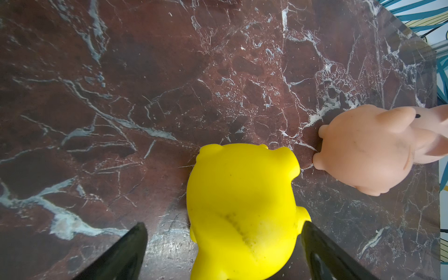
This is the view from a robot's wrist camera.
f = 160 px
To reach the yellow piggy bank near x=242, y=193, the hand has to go right.
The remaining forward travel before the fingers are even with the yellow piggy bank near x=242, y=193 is 26 millimeters.
